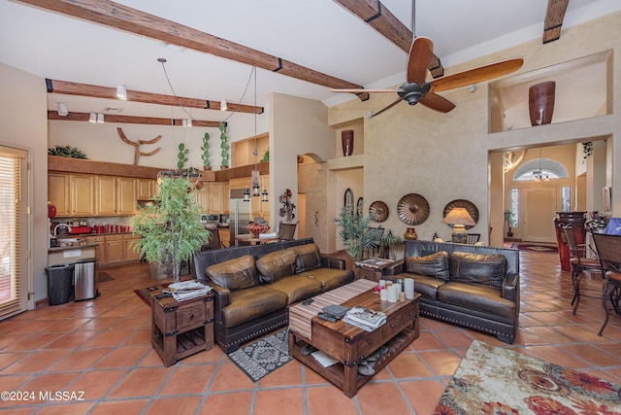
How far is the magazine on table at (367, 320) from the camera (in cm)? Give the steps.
Edge pixels: (344, 314), (385, 323)
True span ≈ 35.9 cm
Apparent span = √((385 − 344)² + (323 − 314)²) = 42 px
Focal length ≈ 260 px
Distance = focal length × true span / apparent span = 260 × 35.9 / 42 = 222.2 cm
